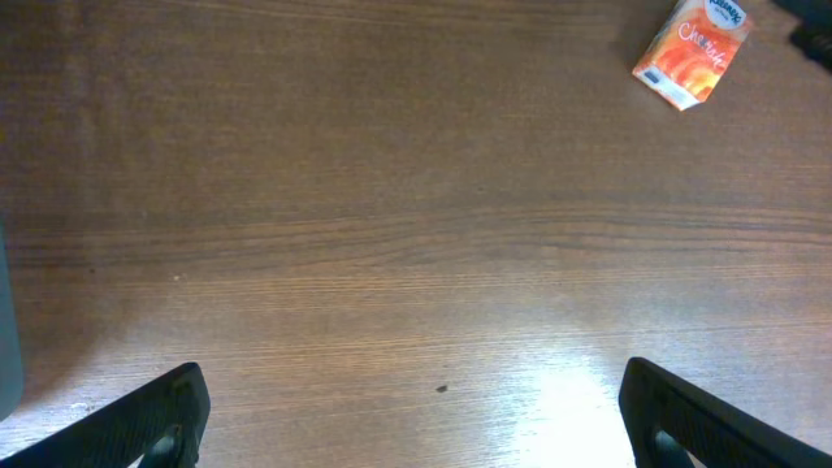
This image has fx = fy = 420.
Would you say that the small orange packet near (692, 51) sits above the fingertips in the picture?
Yes.
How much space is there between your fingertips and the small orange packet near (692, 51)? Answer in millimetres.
337 millimetres, roughly.
